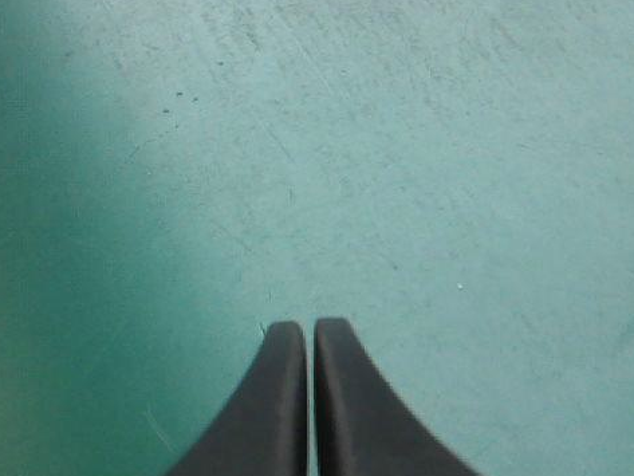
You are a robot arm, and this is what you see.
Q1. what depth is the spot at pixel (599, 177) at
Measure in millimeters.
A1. It's 309 millimeters away.

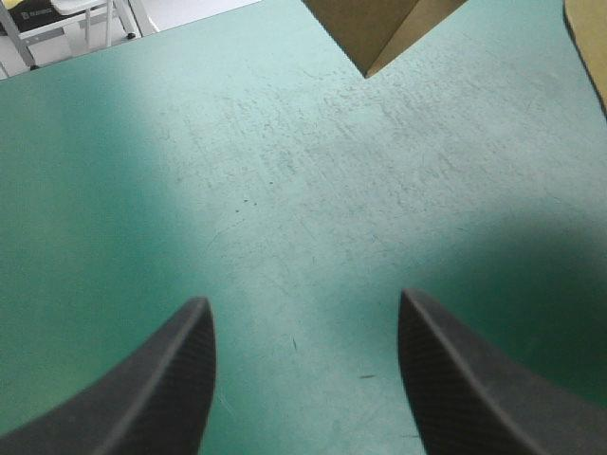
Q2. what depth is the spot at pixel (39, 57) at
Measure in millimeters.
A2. It's 2675 millimeters away.

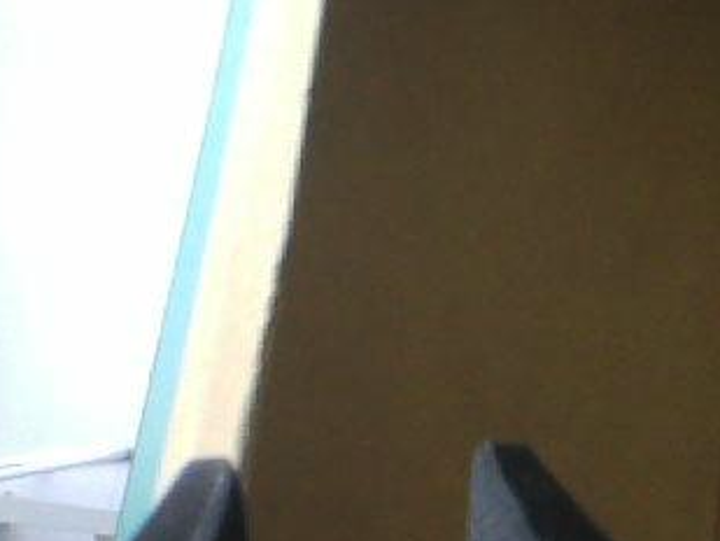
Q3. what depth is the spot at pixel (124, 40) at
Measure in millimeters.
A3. It's 3106 millimeters away.

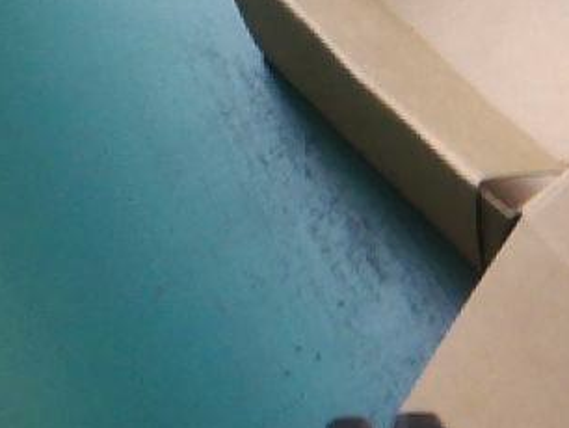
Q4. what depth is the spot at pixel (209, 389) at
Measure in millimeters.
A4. It's 443 millimeters away.

